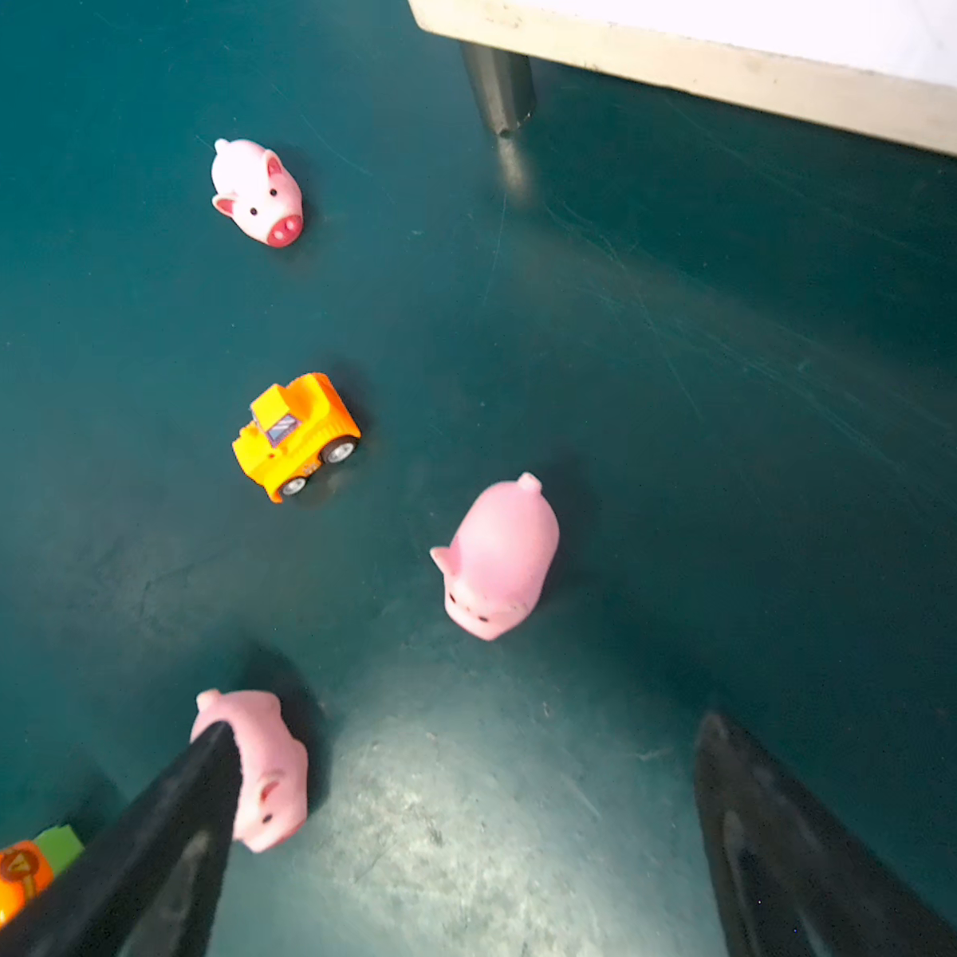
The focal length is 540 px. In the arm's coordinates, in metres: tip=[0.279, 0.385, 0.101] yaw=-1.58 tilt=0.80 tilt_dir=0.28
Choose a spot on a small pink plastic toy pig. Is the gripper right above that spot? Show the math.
Small pink plastic toy pig: at (494, 563)
Spot straight below the gripper: (525, 681)
Error right in the picture ≈ -0.004 m
Error up in the picture ≈ 0.034 m
Picture right, in the arm's axes = (cos(yaw), sin(yaw)) = (cos(-1.58), sin(-1.58)) = (-0.009, -1.000)
Picture up, in the arm's axes = (-sin(yaw), cos(yaw)) = (1.000, -0.009)
Move = error right * picture right + error up * picture up = -0.004 * (-0.009, -1.000) + 0.034 * (1.000, -0.009) = (0.034, 0.004) m
New position = tip + move = (0.279, 0.385) + (0.034, 0.004) = (0.313, 0.389) m
Length of the move = sqrt(0.034^2 + 0.004^2) = 0.034 m
Lined up (within 0.02 m)? 0.034 >= 0.02, so no
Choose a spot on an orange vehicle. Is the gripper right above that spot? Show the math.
Orange vehicle: at (297, 436)
Spot straight below the gripper: (525, 681)
Error right in the picture ≈ -0.075 m
Error up in the picture ≈ 0.078 m
Picture right, in the arm's axes = (cos(yaw), sin(yaw)) = (cos(-1.58), sin(-1.58)) = (-0.009, -1.000)
Picture up, in the arm's axes = (-sin(yaw), cos(yaw)) = (1.000, -0.009)
Move = error right * picture right + error up * picture up = -0.075 * (-0.009, -1.000) + 0.078 * (1.000, -0.009) = (0.079, 0.074) m
New position = tip + move = (0.279, 0.385) + (0.079, 0.074) = (0.358, 0.459) m
Length of the move = sqrt(0.079^2 + 0.074^2) = 0.108 m
Lined up (within 0.02 m)? 0.108 >= 0.02, so no
